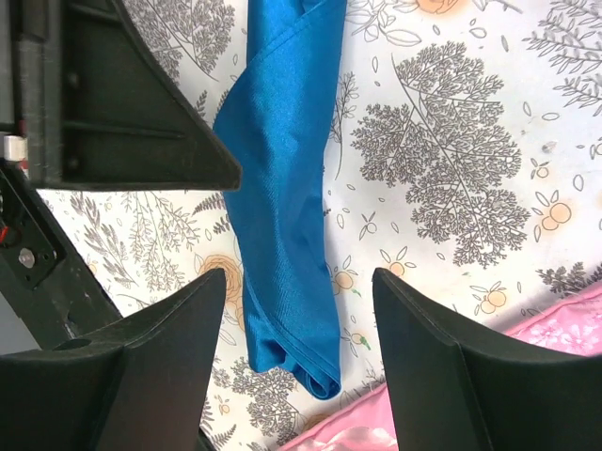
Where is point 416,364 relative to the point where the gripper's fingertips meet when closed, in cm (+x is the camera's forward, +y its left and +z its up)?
(-5.6, -3.1, -1.5)

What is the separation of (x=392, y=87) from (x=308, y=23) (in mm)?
62

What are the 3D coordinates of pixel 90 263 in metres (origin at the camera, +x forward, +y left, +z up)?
(0.337, 0.193, -0.031)

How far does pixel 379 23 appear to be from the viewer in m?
0.216

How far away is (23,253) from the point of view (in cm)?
35.9

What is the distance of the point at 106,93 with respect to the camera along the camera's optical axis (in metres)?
0.139

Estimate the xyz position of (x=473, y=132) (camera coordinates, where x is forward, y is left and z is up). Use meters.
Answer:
(0.209, -0.098, 0.056)

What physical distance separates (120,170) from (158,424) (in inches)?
4.15

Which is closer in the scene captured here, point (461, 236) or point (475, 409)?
point (475, 409)

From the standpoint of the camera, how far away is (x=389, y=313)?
0.398ft

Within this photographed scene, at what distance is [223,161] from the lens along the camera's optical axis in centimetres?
17.4

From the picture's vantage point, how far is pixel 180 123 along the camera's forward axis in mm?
158

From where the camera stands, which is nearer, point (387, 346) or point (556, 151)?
point (387, 346)

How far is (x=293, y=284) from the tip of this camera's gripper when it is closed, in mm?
76

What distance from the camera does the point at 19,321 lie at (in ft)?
1.289

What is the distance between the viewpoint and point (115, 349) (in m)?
0.069

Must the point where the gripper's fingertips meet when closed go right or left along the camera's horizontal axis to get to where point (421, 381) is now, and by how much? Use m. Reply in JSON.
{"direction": "right", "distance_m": 0.031}

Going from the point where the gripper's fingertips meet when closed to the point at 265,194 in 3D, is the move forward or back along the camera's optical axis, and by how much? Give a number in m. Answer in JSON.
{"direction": "forward", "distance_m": 0.061}

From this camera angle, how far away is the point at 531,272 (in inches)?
8.36

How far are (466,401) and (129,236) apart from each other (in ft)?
1.004

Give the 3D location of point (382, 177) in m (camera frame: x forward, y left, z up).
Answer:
(0.232, -0.051, 0.033)

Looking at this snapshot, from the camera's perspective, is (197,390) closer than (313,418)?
Yes

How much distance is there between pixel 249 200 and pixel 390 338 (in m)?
0.128

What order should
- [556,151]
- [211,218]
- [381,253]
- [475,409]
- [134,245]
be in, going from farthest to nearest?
[134,245]
[211,218]
[381,253]
[556,151]
[475,409]

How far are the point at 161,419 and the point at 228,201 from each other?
0.164 m

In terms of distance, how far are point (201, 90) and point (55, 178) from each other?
0.159 m

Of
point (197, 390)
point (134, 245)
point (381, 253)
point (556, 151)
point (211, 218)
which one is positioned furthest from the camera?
point (134, 245)
